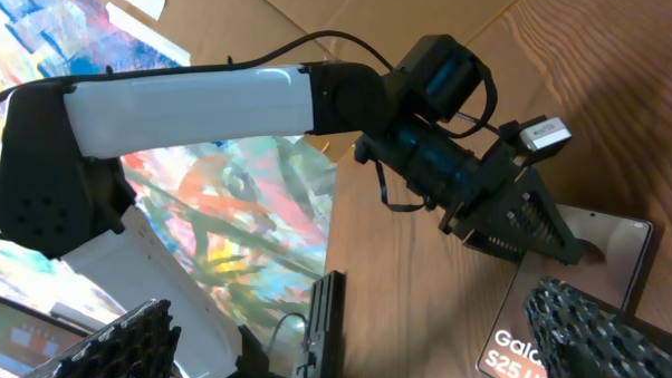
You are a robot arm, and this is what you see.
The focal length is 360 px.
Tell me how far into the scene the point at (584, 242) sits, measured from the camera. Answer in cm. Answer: approx. 30.2 centimeters
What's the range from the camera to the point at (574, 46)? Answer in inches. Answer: approx. 17.3 inches
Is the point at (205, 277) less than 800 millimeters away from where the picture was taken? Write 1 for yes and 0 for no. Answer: 0
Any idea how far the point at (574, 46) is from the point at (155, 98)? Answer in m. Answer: approx. 0.473 meters
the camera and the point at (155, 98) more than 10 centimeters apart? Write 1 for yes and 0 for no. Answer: 1
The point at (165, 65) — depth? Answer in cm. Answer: approx. 85.1 centimeters
